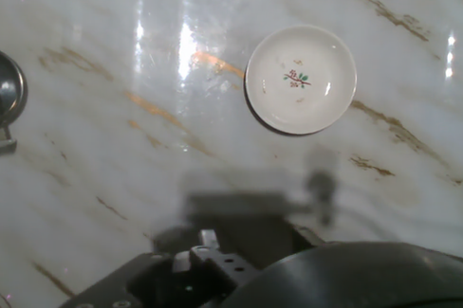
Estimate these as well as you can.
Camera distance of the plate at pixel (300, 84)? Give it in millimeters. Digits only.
414
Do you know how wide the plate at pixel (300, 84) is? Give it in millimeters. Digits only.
102
